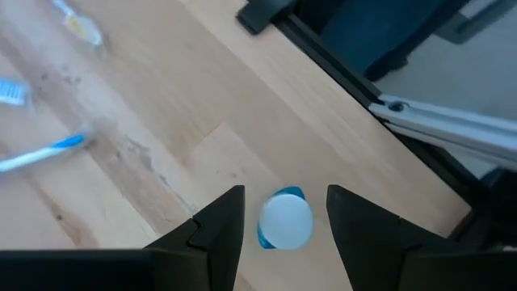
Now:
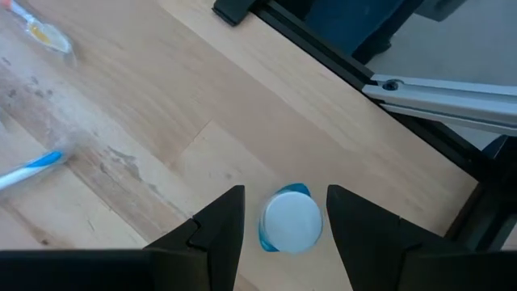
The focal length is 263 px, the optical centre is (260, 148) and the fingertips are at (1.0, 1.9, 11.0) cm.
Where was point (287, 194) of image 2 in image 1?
[284, 196]
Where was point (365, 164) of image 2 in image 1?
[363, 177]
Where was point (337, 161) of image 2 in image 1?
[336, 171]
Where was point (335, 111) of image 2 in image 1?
[340, 125]
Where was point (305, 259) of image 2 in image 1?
[300, 259]
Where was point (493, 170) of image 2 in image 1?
[488, 199]
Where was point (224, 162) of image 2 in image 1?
[231, 161]
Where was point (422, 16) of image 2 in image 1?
[441, 38]
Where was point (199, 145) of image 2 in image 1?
[208, 144]
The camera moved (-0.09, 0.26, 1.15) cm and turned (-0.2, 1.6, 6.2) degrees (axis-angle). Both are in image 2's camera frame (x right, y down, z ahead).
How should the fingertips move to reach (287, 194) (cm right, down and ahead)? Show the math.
In image 1: (284, 196)
Lens distortion: small
Corrected for the turn = (284, 196) rotated by (0.2, -1.6, -6.2) degrees = (282, 192)
Disparity in x = 282 − 287 = -5 px, too small to triangulate
Depth by eye ≈ 9.4 cm
Right of the camera = (x − centre x) × depth ÷ focal length = (287 − 260) × 9.4 ÷ 263 = 1.0 cm
Down from the camera = (y − centre y) × depth ÷ focal length = (194 − 148) × 9.4 ÷ 263 = 1.6 cm
From the fingertips = (right, down, depth) − fingertips = (1.0, 1.6, 9.4) − (1.0, 1.9, 11.0) = (0.0, -0.3, -1.6) cm
Between the fingers? yes
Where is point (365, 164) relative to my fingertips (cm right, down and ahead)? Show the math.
In image 1: (363, 177)
Lens distortion: small
Corrected for the turn = (363, 177) rotated by (0.2, -1.6, -6.2) degrees = (357, 165)
Disparity in x = 357 − 365 = -8 px, too small to triangulate
Depth by eye ≈ 19.1 cm
Right of the camera = (x − centre x) × depth ÷ focal length = (365 − 260) × 19.1 ÷ 263 = 7.6 cm
Down from the camera = (y − centre y) × depth ÷ focal length = (164 − 148) × 19.1 ÷ 263 = 1.2 cm
From the fingertips = (right, down, depth) − fingertips = (7.6, 1.2, 19.1) − (1.0, 1.9, 11.0) = (6.6, -0.7, 8.1) cm
Between the fingers? no
